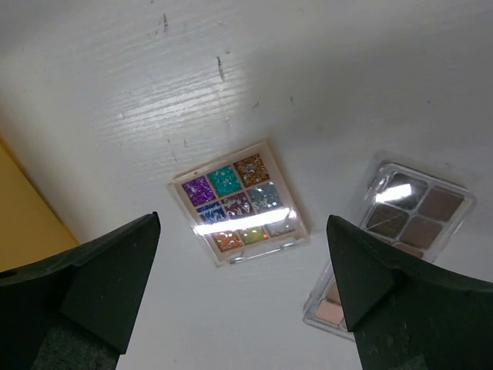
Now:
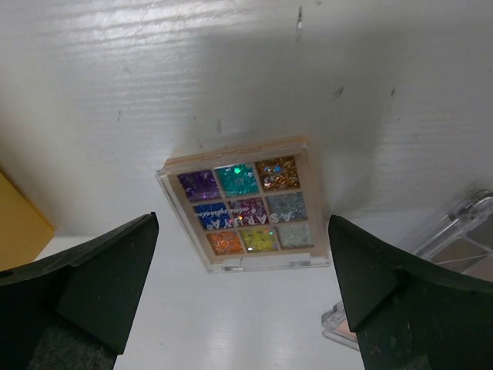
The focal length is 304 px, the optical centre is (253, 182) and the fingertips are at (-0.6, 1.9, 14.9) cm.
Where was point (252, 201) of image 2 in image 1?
[238, 196]
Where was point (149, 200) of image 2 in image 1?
[164, 209]
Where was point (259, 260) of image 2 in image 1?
[255, 250]
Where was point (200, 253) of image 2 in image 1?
[208, 250]
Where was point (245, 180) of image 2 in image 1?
[230, 180]
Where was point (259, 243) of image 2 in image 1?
[253, 235]
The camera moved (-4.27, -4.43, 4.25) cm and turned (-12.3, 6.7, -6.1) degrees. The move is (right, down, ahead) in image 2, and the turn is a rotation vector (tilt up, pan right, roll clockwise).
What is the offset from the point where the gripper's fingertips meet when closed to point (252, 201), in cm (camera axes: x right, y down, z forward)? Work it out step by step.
Same point in image 1: (238, 196)
Lens distortion: small
Corrected for the turn = (238, 196) rotated by (12.3, -6.7, 6.1) degrees = (204, 126)
Parallax in y = 126 - 201 = -75 px
Pixels from centre = 126 - 182 = -56 px
Depth = (focal length * move down - pixels from centre * move ahead) / parallax = (304 * (-4.43) - (-56) * 4.25) / (-75) = (-1346.72 - (-238)) / (-75) = -1108.72 / (-75) = 14.8 cm
Right of the camera = (x - centre x) * depth / focal length = (252 - 253) * 14.8 / 304 = 0.0 cm
Down from the camera = (y - centre y) * depth / focal length = (201 - 182) * 14.8 / 304 = 0.9 cm
From the fingertips = (right, down, depth) - fingertips = (0.0, 0.9, 14.8) - (-0.6, 1.9, 14.9) = (0.6, -1.0, -0.1) cm
If I closed now, would that point be between the fingertips? maybe
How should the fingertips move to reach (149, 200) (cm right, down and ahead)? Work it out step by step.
Same point in image 1: (164, 209)
Lens distortion: small
Corrected for the turn = (164, 209) rotated by (12.3, -6.7, 6.1) degrees = (124, 131)
Parallax in y = 131 - 200 = -69 px
Pixels from centre = 131 - 182 = -51 px
Depth = (focal length * move down - pixels from centre * move ahead) / parallax = (304 * (-4.43) - (-51) * 4.25) / (-69) = (-1346.72 - (-216.75)) / (-69) = -1129.97 / (-69) = 16.4 cm
Right of the camera = (x - centre x) * depth / focal length = (149 - 253) * 16.4 / 304 = -5.6 cm
Down from the camera = (y - centre y) * depth / focal length = (200 - 182) * 16.4 / 304 = 1.0 cm
From the fingertips = (right, down, depth) - fingertips = (-5.6, 1.0, 16.4) - (-0.6, 1.9, 14.9) = (-5.0, -0.9, 1.5) cm
If I closed now, would that point be between the fingertips? no
